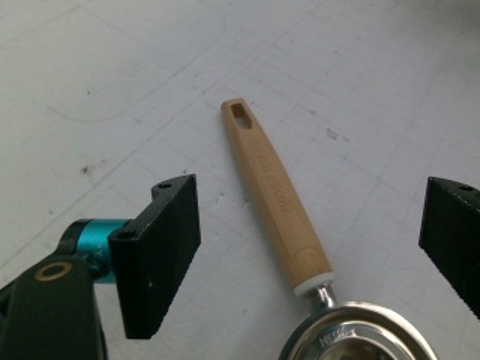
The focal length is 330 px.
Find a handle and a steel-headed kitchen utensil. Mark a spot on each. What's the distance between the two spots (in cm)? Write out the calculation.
Handle: at (299, 251), depth: about 15.0 cm
Steel-headed kitchen utensil: at (350, 330), depth: about 14.5 cm
Gap in the image plane: about 4.1 cm
Depth gap = 15.0 - 14.5 = 0.5 cm
Total distance = sqrt(gap in the image plane^2 + depth gap^2) = sqrt(4.1^2 + 0.5^2) = 4.1 cm
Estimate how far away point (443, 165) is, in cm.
21.4
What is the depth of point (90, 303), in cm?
5.5
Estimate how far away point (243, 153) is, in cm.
18.1
